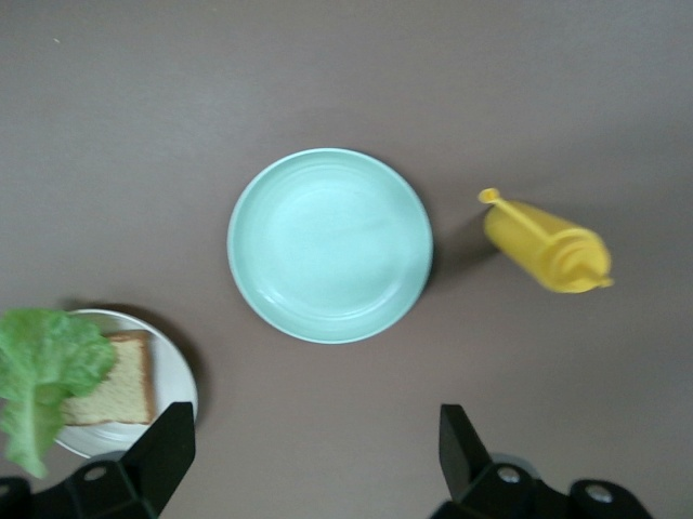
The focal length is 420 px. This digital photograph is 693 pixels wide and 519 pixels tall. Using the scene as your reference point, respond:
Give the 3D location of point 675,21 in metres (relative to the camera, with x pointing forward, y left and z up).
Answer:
(0.368, -0.287, 0.213)

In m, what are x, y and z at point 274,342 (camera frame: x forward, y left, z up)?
(0.470, 0.084, -0.091)

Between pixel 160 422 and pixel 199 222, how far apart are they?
33.0 cm

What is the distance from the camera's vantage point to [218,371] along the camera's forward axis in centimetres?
48.2

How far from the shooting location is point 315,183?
1.351ft

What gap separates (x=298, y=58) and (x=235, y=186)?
13.6 centimetres

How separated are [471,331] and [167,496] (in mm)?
382

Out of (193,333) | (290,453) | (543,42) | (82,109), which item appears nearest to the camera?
(543,42)

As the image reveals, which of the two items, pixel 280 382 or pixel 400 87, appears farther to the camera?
pixel 280 382

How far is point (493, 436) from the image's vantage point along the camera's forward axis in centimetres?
49.8

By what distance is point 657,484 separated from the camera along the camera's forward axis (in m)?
0.51

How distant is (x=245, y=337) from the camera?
469mm

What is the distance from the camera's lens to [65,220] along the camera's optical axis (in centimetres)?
43.6

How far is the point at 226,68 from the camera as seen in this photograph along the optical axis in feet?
1.28

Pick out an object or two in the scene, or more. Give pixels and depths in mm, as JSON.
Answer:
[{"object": "yellow bottle", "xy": [547, 245], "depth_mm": 290}, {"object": "mint-green plate", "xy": [329, 245], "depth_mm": 432}]

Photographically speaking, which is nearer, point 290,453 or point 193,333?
point 193,333

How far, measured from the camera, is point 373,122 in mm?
401

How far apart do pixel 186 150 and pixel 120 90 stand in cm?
8.1
